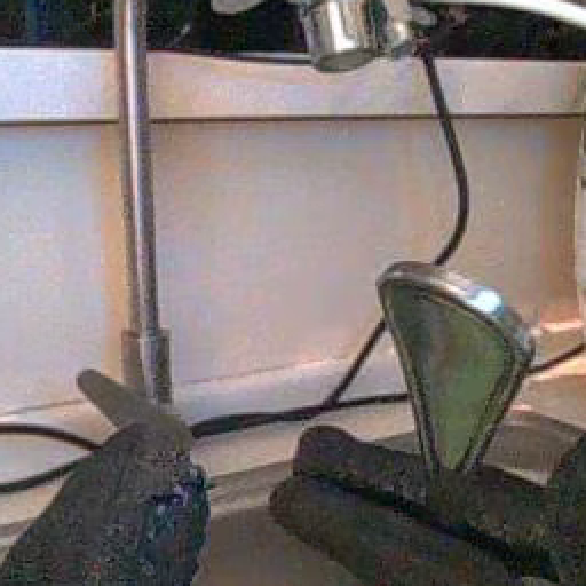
I'm wondering whether the spoon bowl at x=456, y=349 is less wide than 70 mm. Reply YES or NO.
YES
